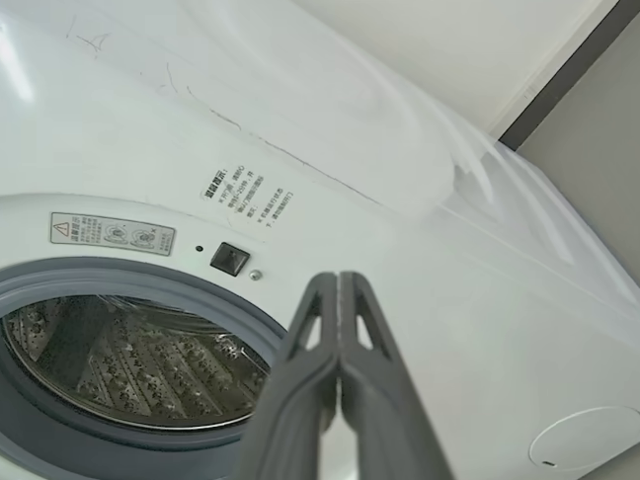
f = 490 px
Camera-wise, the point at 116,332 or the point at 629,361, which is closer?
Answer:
the point at 629,361
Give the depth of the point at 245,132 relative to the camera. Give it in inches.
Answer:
around 11.2 in
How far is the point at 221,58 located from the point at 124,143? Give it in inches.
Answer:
around 4.4 in
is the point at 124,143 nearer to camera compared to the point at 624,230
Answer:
yes
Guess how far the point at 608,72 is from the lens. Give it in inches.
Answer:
around 32.2 in
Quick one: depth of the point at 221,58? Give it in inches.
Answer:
around 14.0 in
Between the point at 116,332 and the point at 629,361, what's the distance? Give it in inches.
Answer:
around 29.1 in
